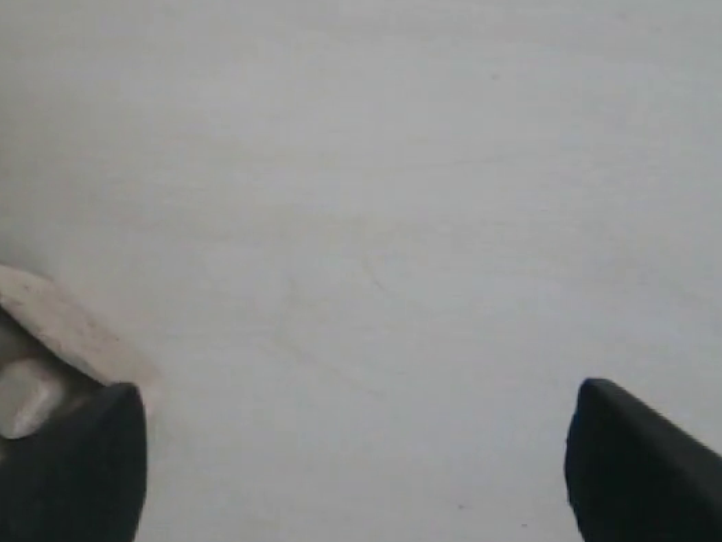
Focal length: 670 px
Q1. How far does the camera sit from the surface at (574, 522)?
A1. Somewhere near 10.7 in.

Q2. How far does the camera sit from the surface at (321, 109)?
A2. Somewhere near 11.5 in.

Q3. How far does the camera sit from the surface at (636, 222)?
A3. Somewhere near 10.7 in.

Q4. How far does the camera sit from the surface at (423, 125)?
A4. Somewhere near 11.2 in.

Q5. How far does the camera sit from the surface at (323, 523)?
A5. Somewhere near 11.3 in.

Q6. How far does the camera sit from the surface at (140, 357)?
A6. Somewhere near 11.8 in.

